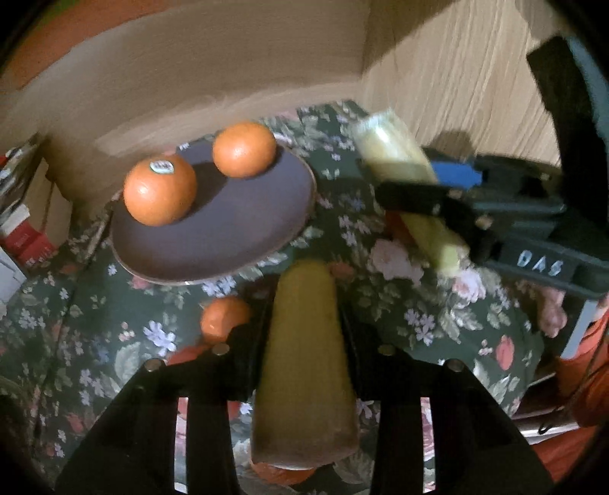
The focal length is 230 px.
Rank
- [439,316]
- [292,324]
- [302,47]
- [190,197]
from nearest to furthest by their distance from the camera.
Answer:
[292,324] → [439,316] → [190,197] → [302,47]

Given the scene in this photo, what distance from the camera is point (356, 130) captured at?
12.0 cm

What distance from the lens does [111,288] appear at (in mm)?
146

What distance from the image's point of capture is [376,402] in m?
0.12

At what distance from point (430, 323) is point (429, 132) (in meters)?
0.29

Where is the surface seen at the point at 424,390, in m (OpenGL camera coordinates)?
(0.042, -0.051, -0.063)

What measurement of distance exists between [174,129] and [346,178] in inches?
9.19

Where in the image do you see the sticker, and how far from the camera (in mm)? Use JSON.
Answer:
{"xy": [163, 166], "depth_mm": 147}

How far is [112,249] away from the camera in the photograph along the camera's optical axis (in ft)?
0.47

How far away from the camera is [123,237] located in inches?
6.17

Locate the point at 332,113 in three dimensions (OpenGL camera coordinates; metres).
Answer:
(0.047, 0.220, -0.342)

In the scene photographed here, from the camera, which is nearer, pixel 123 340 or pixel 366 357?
pixel 366 357

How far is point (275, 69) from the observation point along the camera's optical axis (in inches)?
10.43

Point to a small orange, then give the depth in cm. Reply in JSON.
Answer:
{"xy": [223, 318], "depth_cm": 12.3}

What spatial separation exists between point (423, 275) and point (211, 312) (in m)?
0.16

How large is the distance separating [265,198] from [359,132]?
0.11 metres

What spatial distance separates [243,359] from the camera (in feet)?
0.25

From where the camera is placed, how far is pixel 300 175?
0.700ft

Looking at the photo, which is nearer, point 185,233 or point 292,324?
point 292,324

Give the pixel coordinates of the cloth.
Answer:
(95,328)
